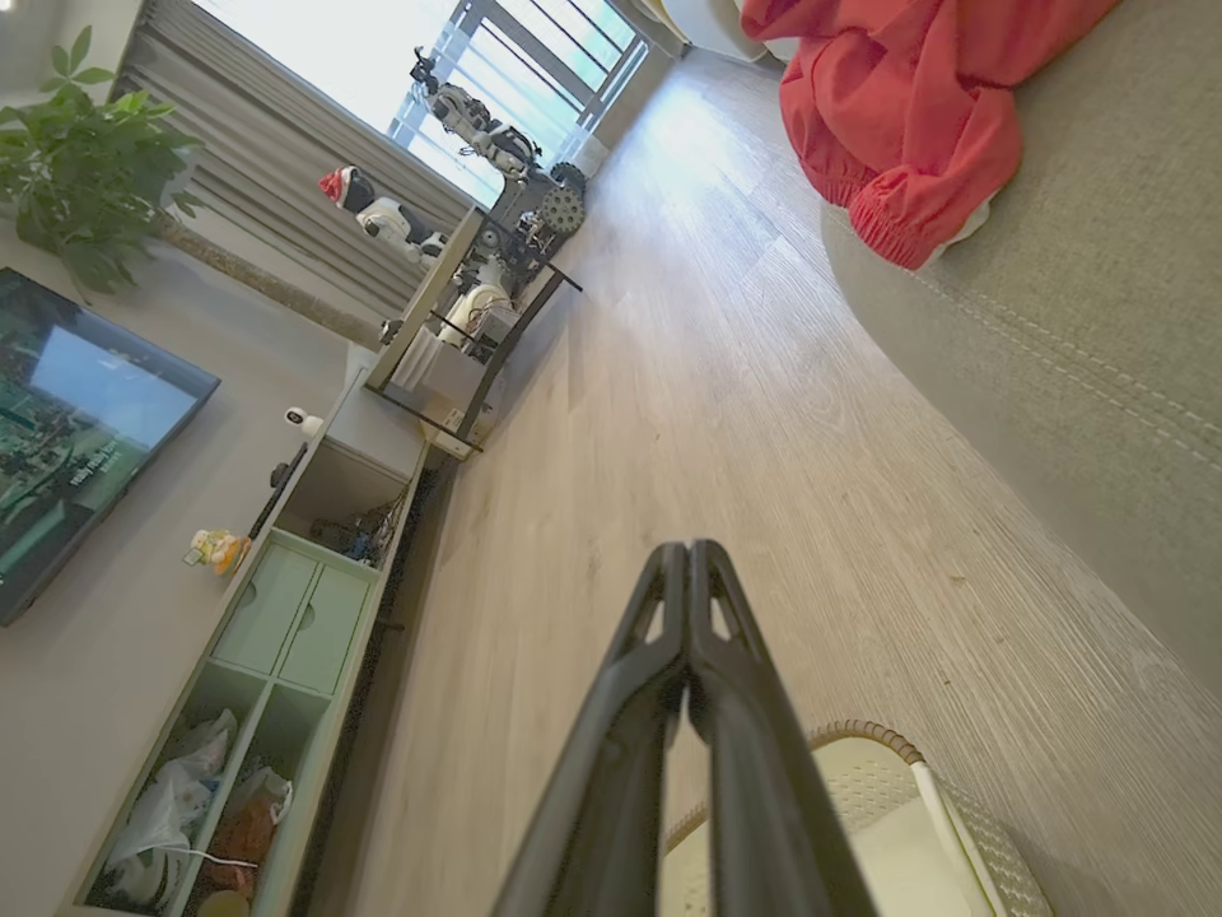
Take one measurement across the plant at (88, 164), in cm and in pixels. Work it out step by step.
True size ≈ 79.5 cm
Opposite edges: (19, 237), (149, 101)
Size in the image = sqrt((149 - 19)^2 + (237 - 101)^2) = 188 px
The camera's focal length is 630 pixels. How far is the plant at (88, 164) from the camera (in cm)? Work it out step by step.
Distance = focal length * true size / size in the image = 630 * 79.5 / 188 = 266.4 cm
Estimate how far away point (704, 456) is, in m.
1.082
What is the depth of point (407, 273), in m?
3.422
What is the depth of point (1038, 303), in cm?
29.1
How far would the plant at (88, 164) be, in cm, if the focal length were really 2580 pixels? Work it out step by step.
Distance = focal length * true size / size in the image = 2580 * 79.5 / 188 = 1091.0 cm
